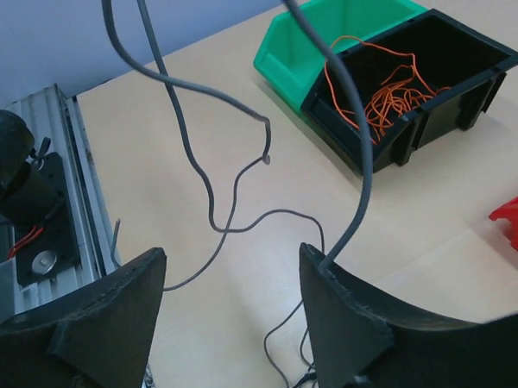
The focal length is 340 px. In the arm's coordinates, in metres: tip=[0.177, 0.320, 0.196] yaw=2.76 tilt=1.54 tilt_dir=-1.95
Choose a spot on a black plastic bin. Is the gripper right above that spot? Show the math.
Black plastic bin: at (459, 59)
Spot straight below the gripper: (274, 358)
Error right in the picture ≈ 0.227 m
Error up in the picture ≈ 0.274 m
Picture right, in the arm's axes = (cos(yaw), sin(yaw)) = (cos(2.76), sin(2.76)) = (-0.928, 0.372)
Picture up, in the arm's axes = (-sin(yaw), cos(yaw)) = (-0.372, -0.928)
Move = error right × picture right + error up × picture up = 0.227 × (-0.928, 0.372) + 0.274 × (-0.372, -0.928) = (-0.313, -0.170) m
Target = tip + move = (0.177, 0.320) + (-0.313, -0.170) = (-0.136, 0.150) m
Distance to move = √((-0.313)² + (-0.170)²) = 0.356 m
Lined up (within 0.02 m)? 0.356 ≥ 0.02, so no
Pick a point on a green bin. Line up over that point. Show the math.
Green bin: at (288, 60)
Spot straight below the gripper: (274, 358)
Error right in the picture ≈ 0.049 m
Error up in the picture ≈ 0.373 m
Picture right, in the arm's axes = (cos(yaw), sin(yaw)) = (cos(2.76), sin(2.76)) = (-0.928, 0.372)
Picture up, in the arm's axes = (-sin(yaw), cos(yaw)) = (-0.372, -0.928)
Move = error right × picture right + error up × picture up = 0.049 × (-0.928, 0.372) + 0.373 × (-0.372, -0.928) = (-0.184, -0.328) m
Target = tip + move = (0.177, 0.320) + (-0.184, -0.328) = (-0.007, -0.008) m
Distance to move = √((-0.184)² + (-0.328)²) = 0.376 m
Lined up to begin with (within 0.02 m)? 0.376 ≥ 0.02, so no
